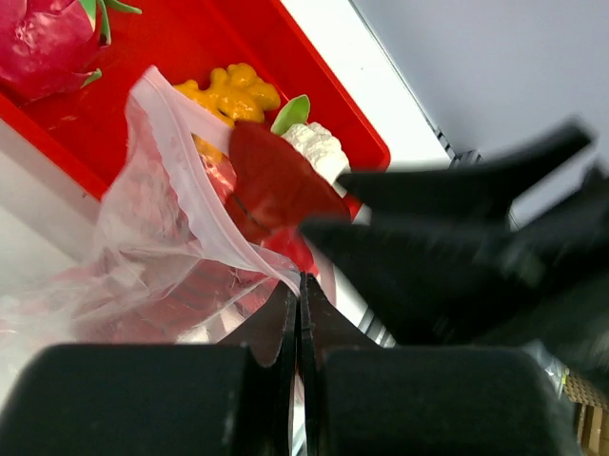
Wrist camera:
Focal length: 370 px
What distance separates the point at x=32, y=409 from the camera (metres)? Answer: Around 0.031 m
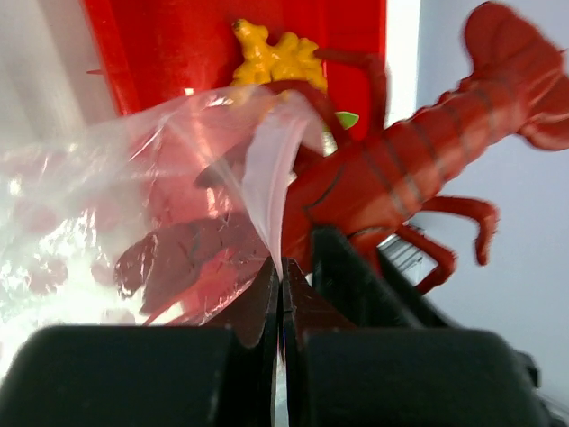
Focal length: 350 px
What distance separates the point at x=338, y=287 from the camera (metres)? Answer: Around 0.158 m
